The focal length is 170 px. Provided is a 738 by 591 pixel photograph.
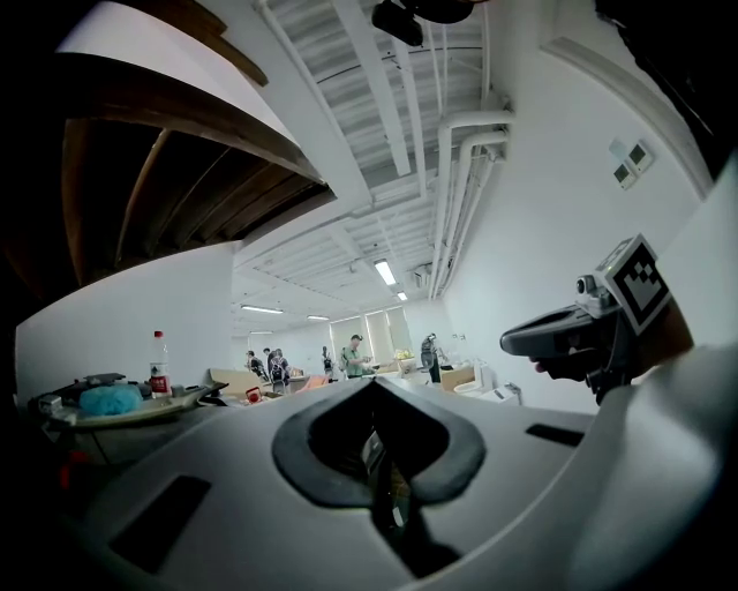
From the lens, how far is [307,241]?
217.9cm

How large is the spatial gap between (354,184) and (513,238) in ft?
4.892

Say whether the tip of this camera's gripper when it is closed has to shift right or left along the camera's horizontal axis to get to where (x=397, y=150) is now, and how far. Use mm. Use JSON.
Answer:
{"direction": "right", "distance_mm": 176}

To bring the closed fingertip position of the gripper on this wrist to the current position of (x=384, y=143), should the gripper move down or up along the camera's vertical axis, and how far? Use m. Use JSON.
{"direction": "up", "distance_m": 1.230}

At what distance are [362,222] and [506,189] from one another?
156.4 cm

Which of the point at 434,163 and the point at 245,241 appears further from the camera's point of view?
the point at 245,241

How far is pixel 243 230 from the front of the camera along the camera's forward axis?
157.0 centimetres

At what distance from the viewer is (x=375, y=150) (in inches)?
44.64

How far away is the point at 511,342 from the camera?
5.99 inches

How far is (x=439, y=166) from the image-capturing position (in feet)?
3.407

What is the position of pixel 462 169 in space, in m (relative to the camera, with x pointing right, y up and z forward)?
(0.719, 0.969, 1.050)

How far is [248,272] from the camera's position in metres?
2.352

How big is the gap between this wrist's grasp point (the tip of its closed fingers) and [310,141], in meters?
1.235

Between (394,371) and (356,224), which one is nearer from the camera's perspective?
(356,224)

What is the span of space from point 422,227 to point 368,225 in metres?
0.800

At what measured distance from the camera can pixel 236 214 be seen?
1.029 m

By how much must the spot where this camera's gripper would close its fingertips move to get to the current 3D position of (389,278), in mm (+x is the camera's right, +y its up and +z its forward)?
(369, 366, 3059)

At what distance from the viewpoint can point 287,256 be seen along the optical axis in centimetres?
242.4

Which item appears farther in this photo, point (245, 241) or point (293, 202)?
point (245, 241)

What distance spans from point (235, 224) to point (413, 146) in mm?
1672

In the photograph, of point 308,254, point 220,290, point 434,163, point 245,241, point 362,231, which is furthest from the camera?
point 308,254

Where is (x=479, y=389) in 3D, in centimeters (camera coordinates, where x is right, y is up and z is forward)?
(164.9, -140.7, 214.1)

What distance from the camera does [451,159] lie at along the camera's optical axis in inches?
40.46

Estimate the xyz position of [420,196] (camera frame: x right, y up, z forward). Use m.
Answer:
(0.440, 0.846, 1.329)

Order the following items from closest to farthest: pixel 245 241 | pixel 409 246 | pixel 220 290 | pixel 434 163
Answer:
pixel 434 163 < pixel 220 290 < pixel 245 241 < pixel 409 246

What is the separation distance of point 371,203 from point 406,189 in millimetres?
331

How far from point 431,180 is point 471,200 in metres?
0.506
